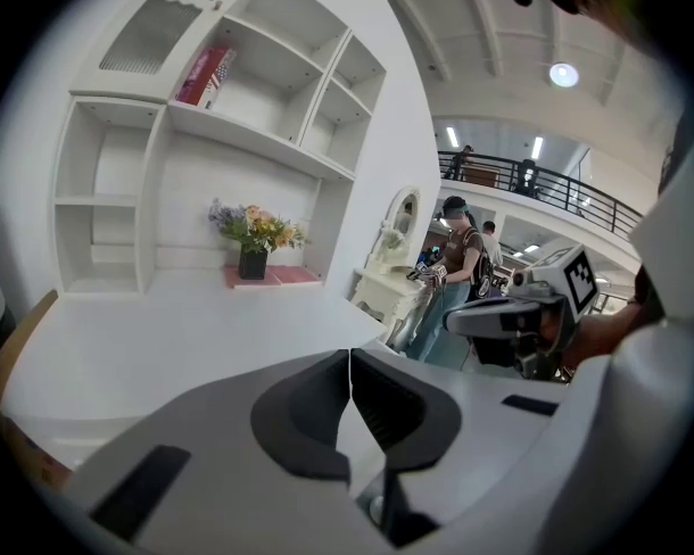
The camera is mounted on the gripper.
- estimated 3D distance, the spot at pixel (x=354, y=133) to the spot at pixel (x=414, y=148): 103.9 centimeters
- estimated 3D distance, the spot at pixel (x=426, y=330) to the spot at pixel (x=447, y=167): 458.2 centimeters
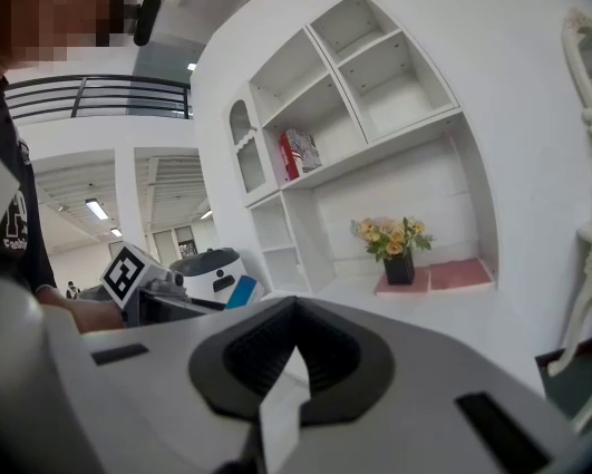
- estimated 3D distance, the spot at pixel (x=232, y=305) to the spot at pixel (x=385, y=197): 70.8 centimeters
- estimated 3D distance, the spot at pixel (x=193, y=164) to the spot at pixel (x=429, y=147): 285.8 centimeters
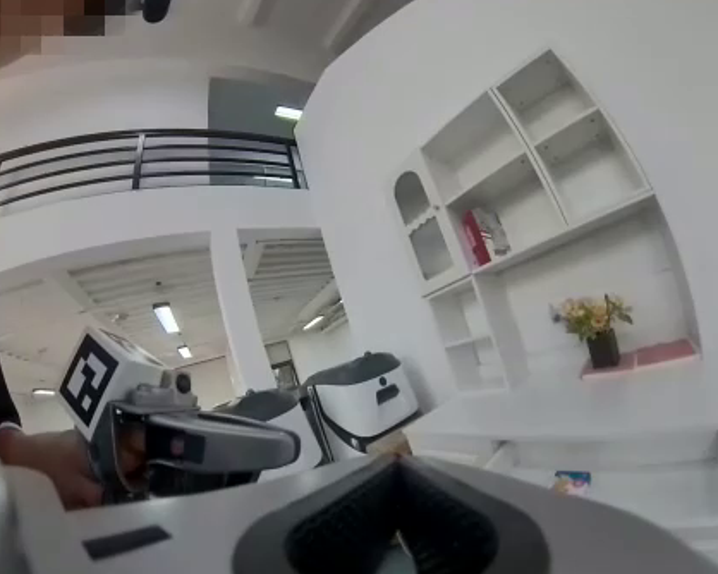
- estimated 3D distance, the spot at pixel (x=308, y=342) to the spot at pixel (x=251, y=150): 508.5 centimeters
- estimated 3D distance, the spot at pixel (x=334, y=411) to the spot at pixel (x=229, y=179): 242.3 centimeters
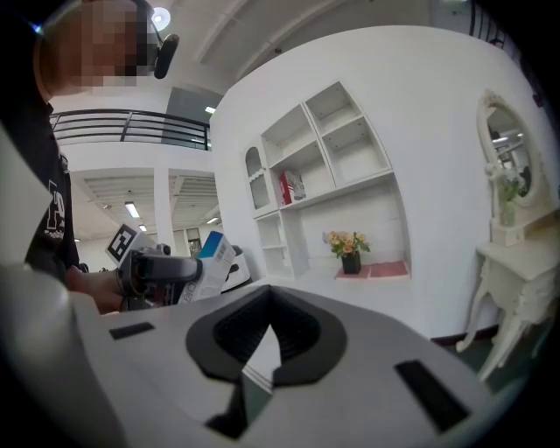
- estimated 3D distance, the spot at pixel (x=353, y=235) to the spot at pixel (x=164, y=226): 201.1 centimeters
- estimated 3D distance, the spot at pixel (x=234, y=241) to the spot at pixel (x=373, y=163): 176.4 centimeters
